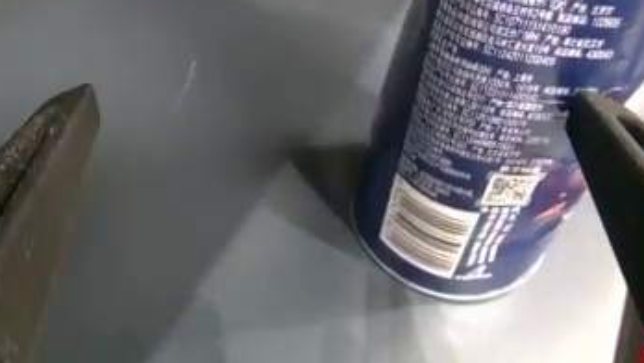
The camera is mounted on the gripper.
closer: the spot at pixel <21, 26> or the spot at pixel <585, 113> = The spot at pixel <585, 113>
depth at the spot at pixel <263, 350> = 181 millimeters
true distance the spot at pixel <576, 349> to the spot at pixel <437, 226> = 59 millimeters
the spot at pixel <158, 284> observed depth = 190 millimeters
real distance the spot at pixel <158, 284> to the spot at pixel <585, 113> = 130 millimeters
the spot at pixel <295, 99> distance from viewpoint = 243 millimeters
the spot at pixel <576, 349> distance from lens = 186 millimeters
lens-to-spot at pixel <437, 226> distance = 168 millimeters
